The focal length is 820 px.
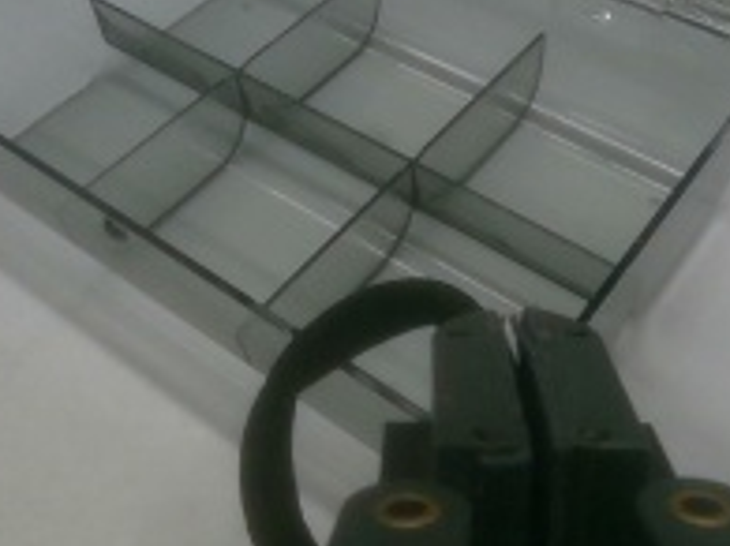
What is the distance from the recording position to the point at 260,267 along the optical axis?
0.21 metres

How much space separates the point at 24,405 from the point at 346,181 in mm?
98

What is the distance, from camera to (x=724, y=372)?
0.603ft

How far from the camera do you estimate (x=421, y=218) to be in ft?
0.69

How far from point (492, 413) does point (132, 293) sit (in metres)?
0.15

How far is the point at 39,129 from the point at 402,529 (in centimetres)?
22.0

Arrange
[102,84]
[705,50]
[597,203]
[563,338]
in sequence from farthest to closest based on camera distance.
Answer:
[102,84] → [597,203] → [705,50] → [563,338]

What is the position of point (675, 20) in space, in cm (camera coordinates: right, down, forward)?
(7.5, -6.1, 19.3)

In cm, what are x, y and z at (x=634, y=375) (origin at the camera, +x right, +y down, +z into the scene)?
(6.3, 2.4, 18.6)

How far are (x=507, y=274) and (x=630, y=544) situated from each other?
5.33 inches

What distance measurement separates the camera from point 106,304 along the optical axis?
213 millimetres

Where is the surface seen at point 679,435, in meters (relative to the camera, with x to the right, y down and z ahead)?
(0.071, 0.037, 0.176)

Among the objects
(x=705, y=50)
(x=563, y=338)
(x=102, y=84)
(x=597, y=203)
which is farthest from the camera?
(x=102, y=84)

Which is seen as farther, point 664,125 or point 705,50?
point 664,125

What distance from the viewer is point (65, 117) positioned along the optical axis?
0.832 ft

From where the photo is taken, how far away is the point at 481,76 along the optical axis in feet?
0.81

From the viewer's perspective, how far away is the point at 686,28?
0.630 feet

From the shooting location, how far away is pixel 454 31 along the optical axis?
0.25 metres

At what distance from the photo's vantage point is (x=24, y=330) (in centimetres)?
21.1

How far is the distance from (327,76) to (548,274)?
10.2 cm

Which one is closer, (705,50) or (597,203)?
(705,50)

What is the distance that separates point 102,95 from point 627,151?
15.6 centimetres

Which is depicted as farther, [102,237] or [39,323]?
[39,323]
